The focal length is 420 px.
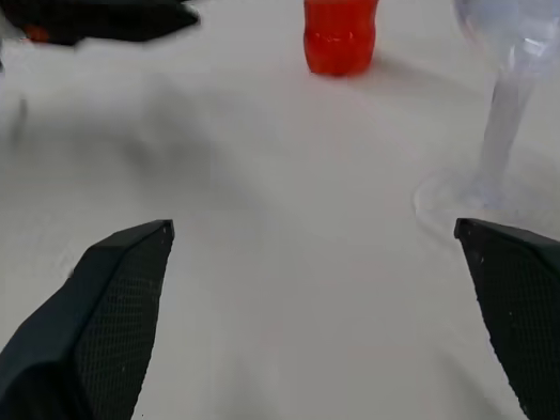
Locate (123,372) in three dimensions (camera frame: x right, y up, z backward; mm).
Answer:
(-26, -27, -72)

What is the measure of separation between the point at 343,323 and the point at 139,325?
0.118 m

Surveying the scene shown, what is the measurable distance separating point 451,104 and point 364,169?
11.0 cm

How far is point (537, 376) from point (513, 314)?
12 millimetres

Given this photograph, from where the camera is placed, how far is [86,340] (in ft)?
0.198

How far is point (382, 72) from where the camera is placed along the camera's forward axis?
0.366m

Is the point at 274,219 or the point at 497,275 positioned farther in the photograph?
the point at 274,219

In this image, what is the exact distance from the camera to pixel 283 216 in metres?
0.235

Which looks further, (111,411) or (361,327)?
(361,327)

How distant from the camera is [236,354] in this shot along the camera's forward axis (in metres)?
0.172

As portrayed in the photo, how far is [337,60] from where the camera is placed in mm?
358

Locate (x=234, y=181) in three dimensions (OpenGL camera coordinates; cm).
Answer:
(-2.8, 1.8, -26.3)

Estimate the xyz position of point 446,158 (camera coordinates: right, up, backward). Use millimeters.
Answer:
(103, 32, -261)

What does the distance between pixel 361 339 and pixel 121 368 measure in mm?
122

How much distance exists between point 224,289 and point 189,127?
0.161 m

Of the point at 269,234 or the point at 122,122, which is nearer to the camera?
the point at 269,234

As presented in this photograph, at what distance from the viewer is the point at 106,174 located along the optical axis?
0.935ft

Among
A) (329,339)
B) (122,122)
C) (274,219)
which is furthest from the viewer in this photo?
(122,122)

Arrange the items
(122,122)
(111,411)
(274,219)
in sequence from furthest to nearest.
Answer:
1. (122,122)
2. (274,219)
3. (111,411)

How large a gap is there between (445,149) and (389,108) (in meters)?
0.068

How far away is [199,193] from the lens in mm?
257

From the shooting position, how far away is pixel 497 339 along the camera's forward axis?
0.087 meters

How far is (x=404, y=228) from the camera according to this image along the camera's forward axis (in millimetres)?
221
